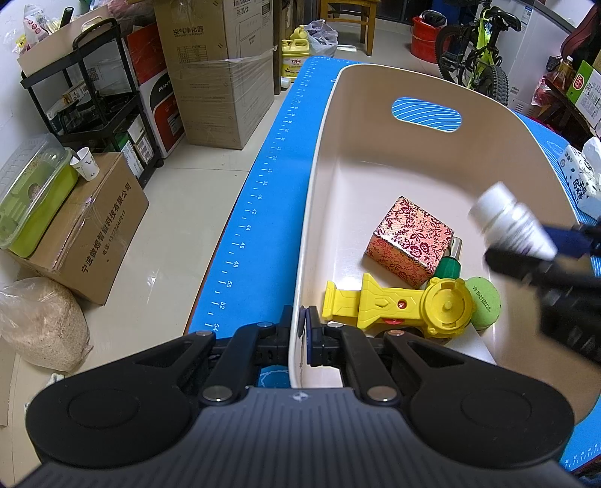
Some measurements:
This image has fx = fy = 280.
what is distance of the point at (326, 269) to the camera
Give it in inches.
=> The depth is 9.5 in.
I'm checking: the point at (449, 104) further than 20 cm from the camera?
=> yes
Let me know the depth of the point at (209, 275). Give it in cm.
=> Estimated at 24.1 cm.
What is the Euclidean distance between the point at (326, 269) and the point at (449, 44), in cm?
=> Best guess: 203.2 cm.
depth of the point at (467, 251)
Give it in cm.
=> Maybe 25.7 cm.
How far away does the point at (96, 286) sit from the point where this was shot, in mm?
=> The depth is 638 mm.
